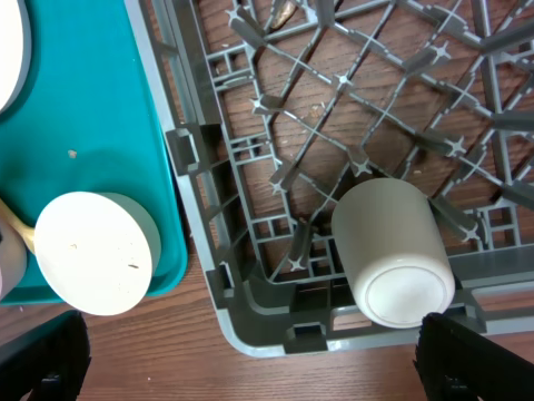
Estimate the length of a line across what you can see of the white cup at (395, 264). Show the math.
Physical size ≈ 10.0 cm
Opposite edges: (368, 180), (416, 325)
Size in pixels = √((416 − 368)² + (325 − 180)²) = 153 px
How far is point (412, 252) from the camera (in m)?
0.20
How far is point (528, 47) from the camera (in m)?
0.24
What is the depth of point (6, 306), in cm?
43.1
